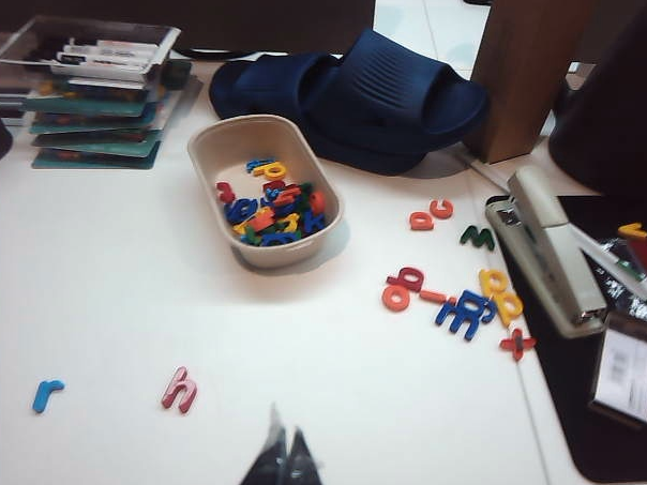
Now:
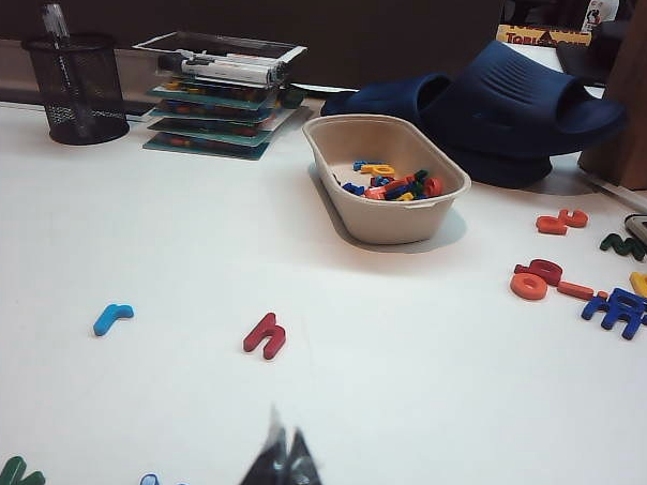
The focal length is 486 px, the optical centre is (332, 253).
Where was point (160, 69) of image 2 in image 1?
[27, 71]
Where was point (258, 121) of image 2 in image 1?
[144, 124]
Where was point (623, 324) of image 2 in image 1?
[467, 326]
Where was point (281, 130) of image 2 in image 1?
[170, 122]
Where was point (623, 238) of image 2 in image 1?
[480, 229]
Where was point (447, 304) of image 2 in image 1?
[329, 328]
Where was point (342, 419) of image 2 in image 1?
[246, 460]
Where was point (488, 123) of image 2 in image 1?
[365, 123]
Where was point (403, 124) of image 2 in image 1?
[286, 125]
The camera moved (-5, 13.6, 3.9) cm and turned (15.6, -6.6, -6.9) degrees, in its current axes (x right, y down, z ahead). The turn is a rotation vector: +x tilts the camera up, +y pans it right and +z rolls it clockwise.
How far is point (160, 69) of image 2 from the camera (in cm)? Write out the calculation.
In image 1: (27, 71)
Lens distortion: small
Without the rotation = (27, 71) rotated by (-15.6, 6.6, 6.9) degrees = (130, 190)
Shift in y = 190 - 69 = 121 px
Pixels from centre = 190 - 253 = -63 px
Depth = (focal length * move down - pixels from centre * move ahead) / shift = (486 * 13.6 - (-63) * 3.9) / 121 = (6609.6 - (-245.7)) / 121 = 6855.3 / 121 = 56.7 cm
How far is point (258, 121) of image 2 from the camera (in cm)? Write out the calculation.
In image 1: (144, 124)
Lens distortion: small
Without the rotation = (144, 124) rotated by (-15.6, 6.6, 6.9) degrees = (220, 244)
Shift in y = 244 - 121 = 123 px
Pixels from centre = 244 - 253 = -9 px
Depth = (focal length * move down - pixels from centre * move ahead) / shift = (486 * 13.6 - (-9) * 3.9) / 123 = (6609.6 - (-35.1)) / 123 = 6644.7 / 123 = 54.0 cm
